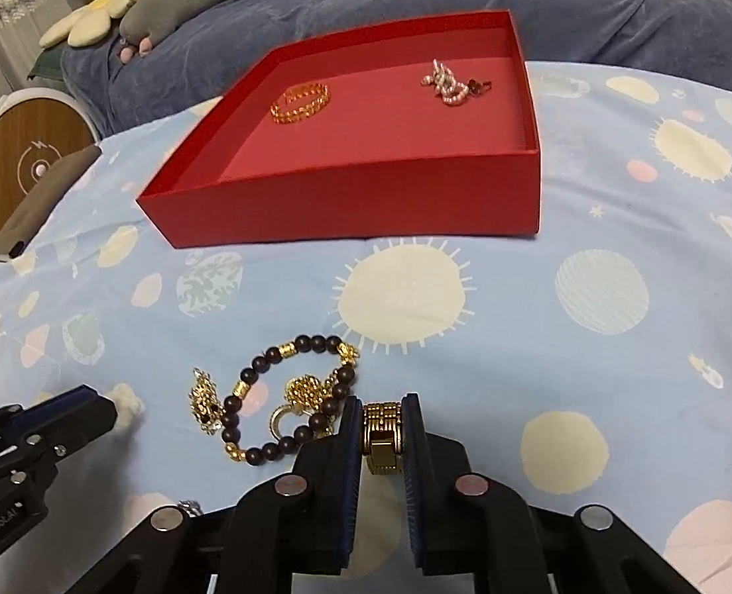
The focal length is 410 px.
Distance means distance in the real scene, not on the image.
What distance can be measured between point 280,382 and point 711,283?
215mm

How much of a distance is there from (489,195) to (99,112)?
1331 millimetres

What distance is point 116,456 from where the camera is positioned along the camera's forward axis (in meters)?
0.180

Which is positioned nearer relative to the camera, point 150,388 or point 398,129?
point 150,388

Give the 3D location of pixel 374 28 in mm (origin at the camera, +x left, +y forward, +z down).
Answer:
(-6, 324, -253)

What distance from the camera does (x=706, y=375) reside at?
12.5 centimetres

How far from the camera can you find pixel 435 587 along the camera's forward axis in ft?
0.377

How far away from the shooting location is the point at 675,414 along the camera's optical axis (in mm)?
123

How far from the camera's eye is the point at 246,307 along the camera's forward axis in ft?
0.708

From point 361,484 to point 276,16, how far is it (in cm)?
93.9

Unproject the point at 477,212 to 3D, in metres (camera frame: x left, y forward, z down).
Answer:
(-0.053, 0.185, -0.040)

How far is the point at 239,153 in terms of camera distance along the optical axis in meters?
0.326

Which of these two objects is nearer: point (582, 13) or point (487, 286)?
point (487, 286)

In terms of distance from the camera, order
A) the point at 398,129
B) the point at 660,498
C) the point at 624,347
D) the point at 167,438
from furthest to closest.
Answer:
1. the point at 398,129
2. the point at 167,438
3. the point at 624,347
4. the point at 660,498

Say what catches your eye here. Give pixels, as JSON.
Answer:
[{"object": "gold link bracelet", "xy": [384, 436]}]

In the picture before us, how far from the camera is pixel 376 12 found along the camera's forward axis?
65.6 cm

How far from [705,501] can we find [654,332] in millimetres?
78

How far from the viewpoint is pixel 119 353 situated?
22.5cm
